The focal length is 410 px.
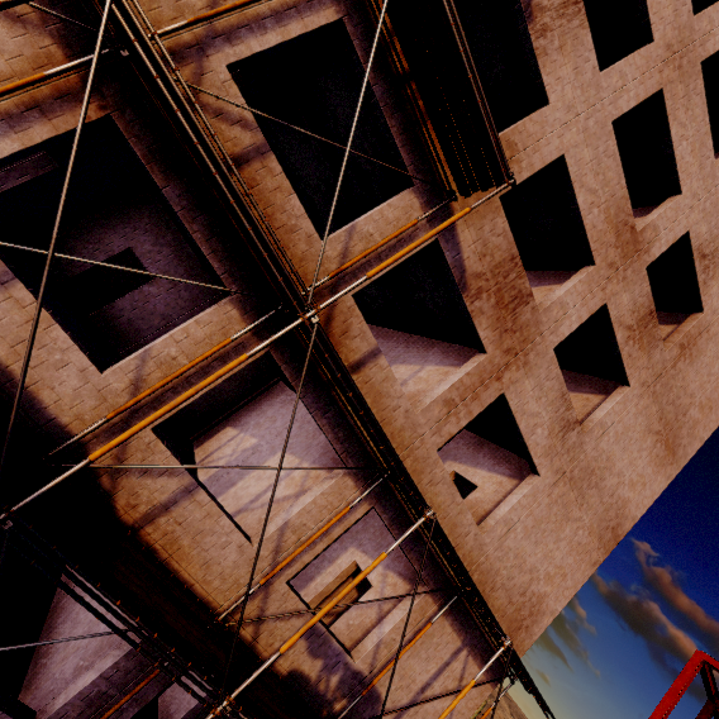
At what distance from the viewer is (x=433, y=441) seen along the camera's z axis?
8.92m

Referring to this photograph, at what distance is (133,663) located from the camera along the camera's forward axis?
7.06 meters

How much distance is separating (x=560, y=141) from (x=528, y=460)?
779 cm

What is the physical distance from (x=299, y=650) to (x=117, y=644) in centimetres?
339

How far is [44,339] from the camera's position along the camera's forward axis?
5701 millimetres

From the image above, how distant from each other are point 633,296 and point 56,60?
1307 centimetres

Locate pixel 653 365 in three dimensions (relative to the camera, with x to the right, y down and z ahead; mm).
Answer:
(8845, 157, 11968)

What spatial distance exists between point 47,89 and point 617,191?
1163 centimetres

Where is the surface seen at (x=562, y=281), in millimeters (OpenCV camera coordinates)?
(5705, -2194, 11151)

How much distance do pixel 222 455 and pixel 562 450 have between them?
976 centimetres

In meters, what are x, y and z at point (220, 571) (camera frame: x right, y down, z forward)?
(-2.45, 3.76, 7.40)

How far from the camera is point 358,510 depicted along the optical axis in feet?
27.6

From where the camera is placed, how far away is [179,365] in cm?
648

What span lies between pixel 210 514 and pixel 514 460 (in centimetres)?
874

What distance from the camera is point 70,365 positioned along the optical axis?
19.3 ft

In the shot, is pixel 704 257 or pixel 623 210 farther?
pixel 704 257

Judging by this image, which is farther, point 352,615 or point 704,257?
point 704,257

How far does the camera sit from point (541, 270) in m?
12.4

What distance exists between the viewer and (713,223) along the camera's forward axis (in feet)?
39.5

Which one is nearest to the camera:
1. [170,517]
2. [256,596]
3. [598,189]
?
[170,517]

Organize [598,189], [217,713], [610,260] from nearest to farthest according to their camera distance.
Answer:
1. [217,713]
2. [598,189]
3. [610,260]

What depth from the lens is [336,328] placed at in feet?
24.5

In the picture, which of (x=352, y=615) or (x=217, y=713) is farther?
(x=352, y=615)
